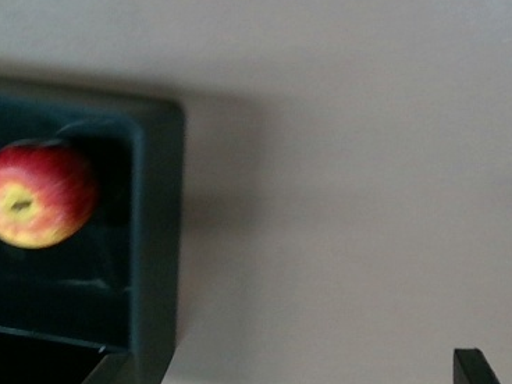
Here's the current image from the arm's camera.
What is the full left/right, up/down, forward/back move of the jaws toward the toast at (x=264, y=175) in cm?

not in frame

